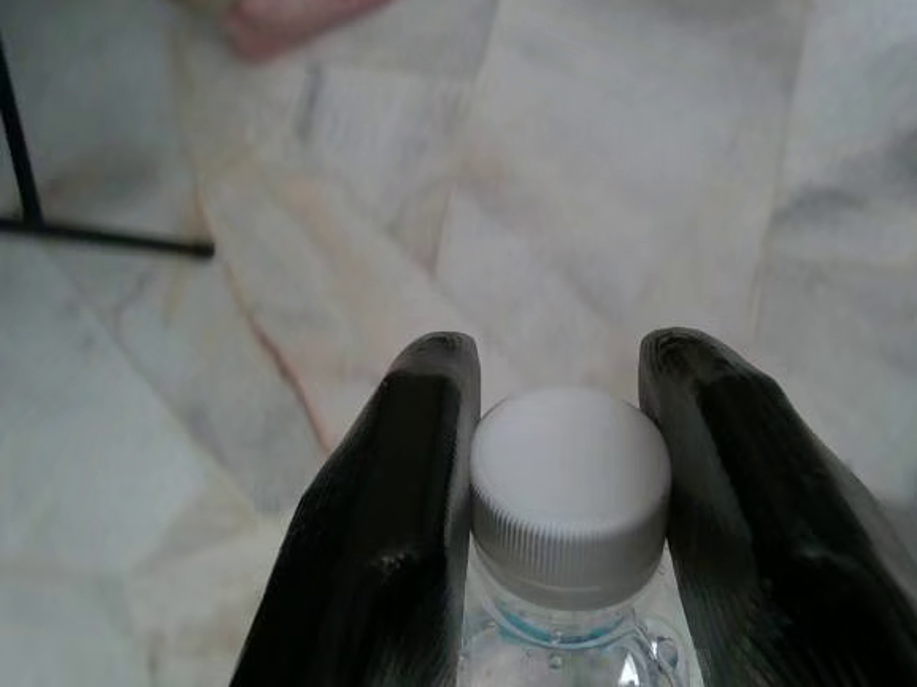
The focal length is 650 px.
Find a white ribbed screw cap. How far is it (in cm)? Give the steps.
Pixel: (568, 460)
Edge pixels: (571, 389), (571, 608)
Size in the image = 608 - 389 = 219 px
True size ≈ 2.9 cm
Depth = focal length · true size / size in the image = 650 · 2.9 / 219 = 8.6 cm
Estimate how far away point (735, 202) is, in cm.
64.0
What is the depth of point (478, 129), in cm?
70.7
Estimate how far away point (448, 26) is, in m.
0.737
